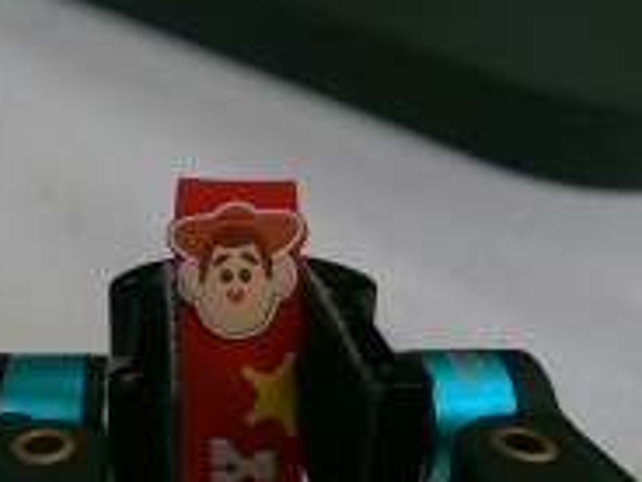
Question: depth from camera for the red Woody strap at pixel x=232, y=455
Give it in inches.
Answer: Approximately 3.5 in.

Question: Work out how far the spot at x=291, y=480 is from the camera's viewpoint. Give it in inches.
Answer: Approximately 3.6 in.

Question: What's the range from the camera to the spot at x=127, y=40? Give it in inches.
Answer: Approximately 9.1 in.

